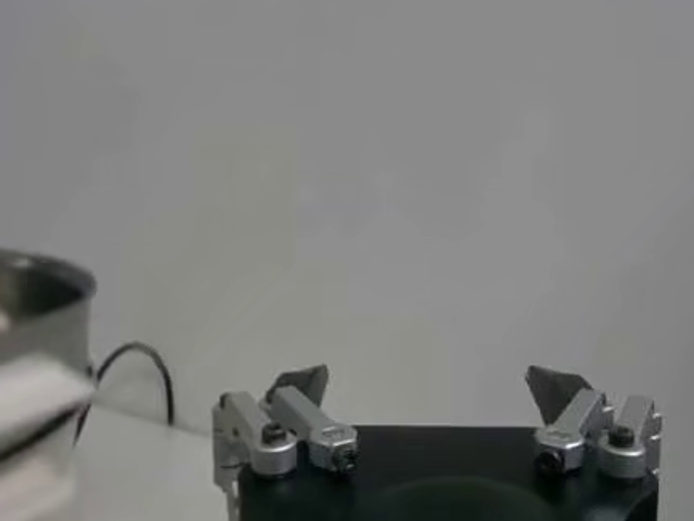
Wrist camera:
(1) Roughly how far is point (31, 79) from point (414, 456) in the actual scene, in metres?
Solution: 0.711 metres
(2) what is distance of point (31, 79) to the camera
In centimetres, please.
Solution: 67.3 centimetres
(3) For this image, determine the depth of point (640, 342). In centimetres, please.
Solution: 42.8 centimetres
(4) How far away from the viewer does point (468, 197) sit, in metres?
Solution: 0.468 metres
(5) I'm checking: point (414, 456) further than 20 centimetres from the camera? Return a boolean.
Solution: false
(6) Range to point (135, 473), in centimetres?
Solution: 54.1 centimetres
